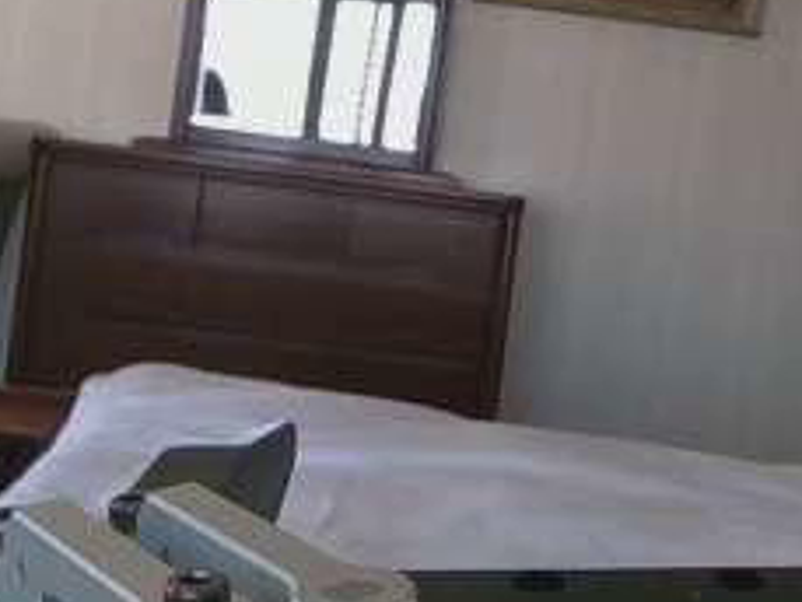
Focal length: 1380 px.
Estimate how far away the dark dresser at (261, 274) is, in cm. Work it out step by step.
Actual size: about 113.5 cm
Endpoints: (21, 257), (510, 292)
Size in pixels = sqrt((510 - 21)^2 + (292 - 257)^2) = 490 px
Distance from the camera = focal length * actual size / size in pixels = 1380 * 113.5 / 490 = 319.7 cm
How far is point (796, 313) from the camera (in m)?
3.79
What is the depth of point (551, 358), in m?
3.74
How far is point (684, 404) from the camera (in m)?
3.76
